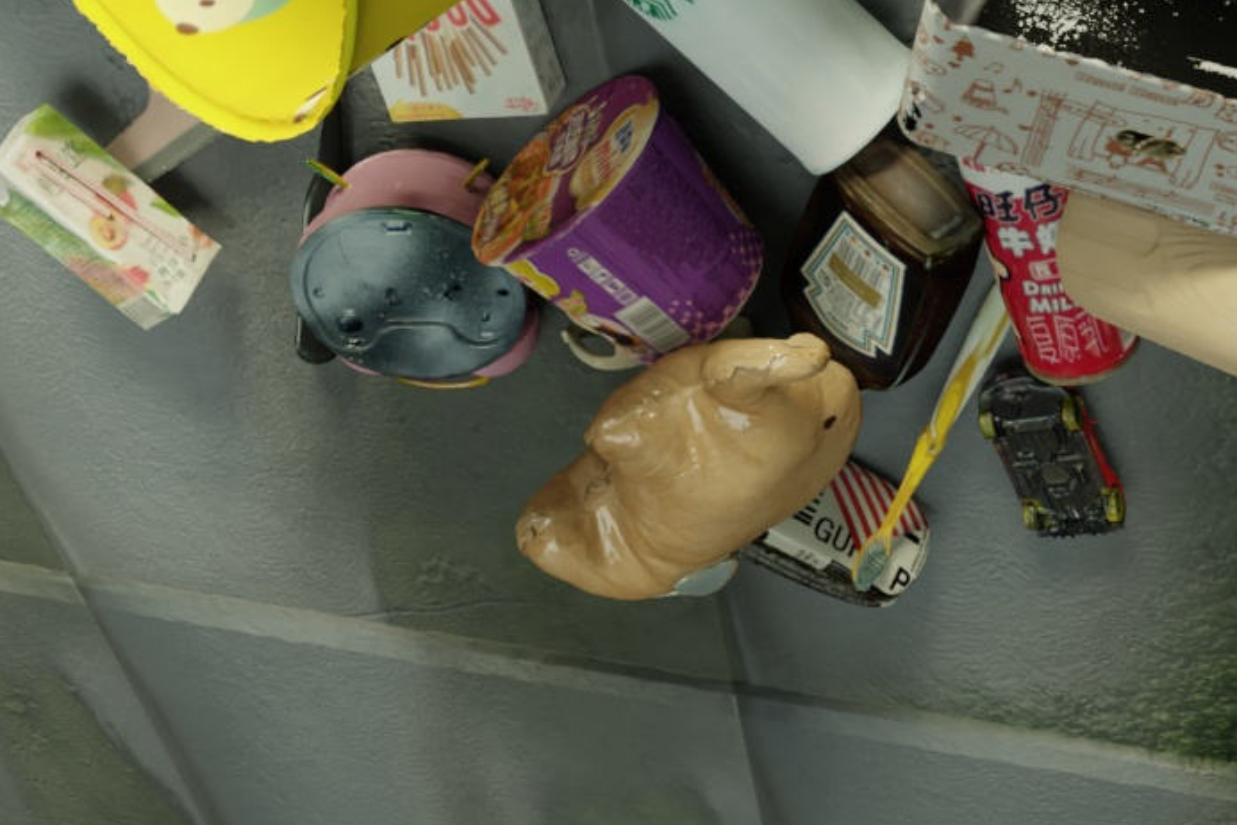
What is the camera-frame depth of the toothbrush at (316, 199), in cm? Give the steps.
Opposite edges: (335, 106), (312, 365)
Physical size across the view ≈ 13.6 cm
Size in pixels = sqrt((335 - 312)^2 + (365 - 106)^2) = 260 px
Focal length ≈ 1640 px
Distance = focal length * physical size / size in pixels = 1640 * 13.6 / 260 = 85.8 cm
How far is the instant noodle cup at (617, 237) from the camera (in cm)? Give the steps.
Opposite edges: (558, 113), (715, 338)
Physical size across the view ≈ 12.6 cm
Size in pixels = sqrt((715 - 558)^2 + (338 - 113)^2) = 274 px
Distance = focal length * physical size / size in pixels = 1640 * 12.6 / 274 = 75.4 cm
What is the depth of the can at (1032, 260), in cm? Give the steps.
Opposite edges: (972, 162), (1079, 386)
Physical size across the view ≈ 10.7 cm
Size in pixels = sqrt((1079 - 972)^2 + (386 - 162)^2) = 248 px
Distance = focal length * physical size / size in pixels = 1640 * 10.7 / 248 = 70.8 cm
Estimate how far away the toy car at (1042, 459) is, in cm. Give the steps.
Opposite edges: (1009, 359), (1089, 535)
Physical size across the view ≈ 9.4 cm
Size in pixels = sqrt((1089 - 1009)^2 + (535 - 359)^2) = 193 px
Distance = focal length * physical size / size in pixels = 1640 * 9.4 / 193 = 79.9 cm
